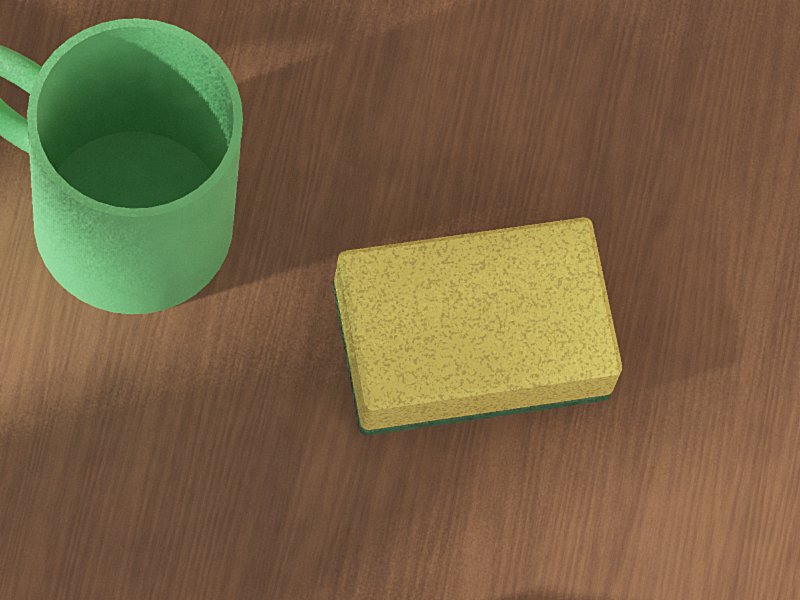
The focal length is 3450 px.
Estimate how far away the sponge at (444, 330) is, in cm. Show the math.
Real size ≈ 9.4 cm
Opposite edges: (344, 345), (609, 306)
Size in pixels = √((609 − 344)² + (345 − 306)²) = 268 px
Distance from the camera = focal length × real size / size in pixels = 3450 × 9.4 / 268 = 121.0 cm
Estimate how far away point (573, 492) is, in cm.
122.4
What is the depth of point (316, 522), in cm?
121.3
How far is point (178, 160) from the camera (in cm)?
125.0
